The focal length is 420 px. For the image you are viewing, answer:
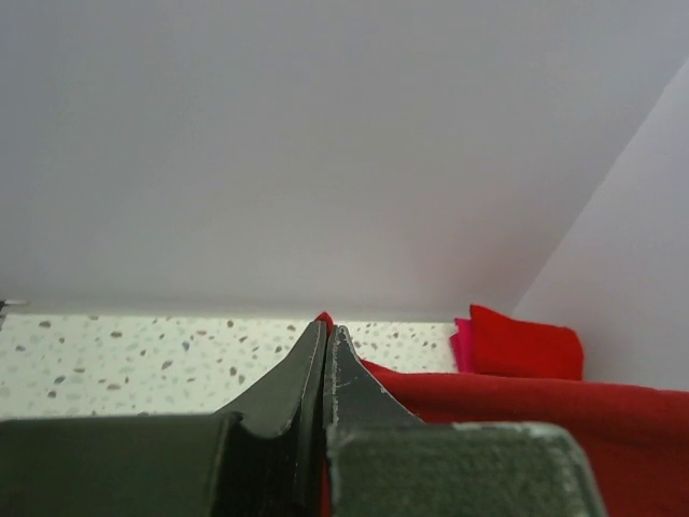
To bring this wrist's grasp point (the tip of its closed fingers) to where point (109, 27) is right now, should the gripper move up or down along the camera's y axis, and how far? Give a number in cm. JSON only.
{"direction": "up", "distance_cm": 33.4}

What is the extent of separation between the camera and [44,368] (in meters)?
0.669

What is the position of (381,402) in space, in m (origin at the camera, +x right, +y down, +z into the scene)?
(0.006, 0.027, 0.080)

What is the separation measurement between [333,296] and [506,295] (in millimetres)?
493

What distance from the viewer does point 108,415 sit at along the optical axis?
64.3cm

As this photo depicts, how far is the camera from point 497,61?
71.7 centimetres

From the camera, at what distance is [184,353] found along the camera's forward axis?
77.1 centimetres

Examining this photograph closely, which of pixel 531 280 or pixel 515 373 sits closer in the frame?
pixel 515 373

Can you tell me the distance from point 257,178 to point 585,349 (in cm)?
82.3

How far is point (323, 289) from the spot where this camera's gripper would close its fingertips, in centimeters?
79.6

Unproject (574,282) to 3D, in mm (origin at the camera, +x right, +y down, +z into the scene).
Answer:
(541, 50, 1012)

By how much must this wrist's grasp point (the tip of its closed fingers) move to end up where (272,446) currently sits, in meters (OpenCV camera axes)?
(0.000, -0.006, -0.107)

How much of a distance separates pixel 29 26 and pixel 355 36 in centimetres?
43.0

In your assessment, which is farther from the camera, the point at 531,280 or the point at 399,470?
the point at 531,280

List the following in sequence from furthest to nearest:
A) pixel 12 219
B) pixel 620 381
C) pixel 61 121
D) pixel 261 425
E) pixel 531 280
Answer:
pixel 531 280 > pixel 620 381 > pixel 12 219 > pixel 61 121 > pixel 261 425

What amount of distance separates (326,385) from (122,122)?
2.212 ft

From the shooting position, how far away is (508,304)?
3.819 ft

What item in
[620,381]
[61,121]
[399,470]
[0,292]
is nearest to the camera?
[399,470]

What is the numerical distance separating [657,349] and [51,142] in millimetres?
1130

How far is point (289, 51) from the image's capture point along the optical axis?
62.2 centimetres

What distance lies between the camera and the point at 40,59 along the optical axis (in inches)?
21.72

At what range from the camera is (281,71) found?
63.8cm

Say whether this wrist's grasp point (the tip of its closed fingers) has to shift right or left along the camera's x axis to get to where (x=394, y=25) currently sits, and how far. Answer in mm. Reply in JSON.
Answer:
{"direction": "right", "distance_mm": 74}

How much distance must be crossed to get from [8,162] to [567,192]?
106.1 centimetres

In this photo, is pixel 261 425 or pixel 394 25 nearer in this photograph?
pixel 261 425

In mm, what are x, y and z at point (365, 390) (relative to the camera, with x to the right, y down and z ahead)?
(3, 26, 86)

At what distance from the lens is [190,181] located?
709 millimetres
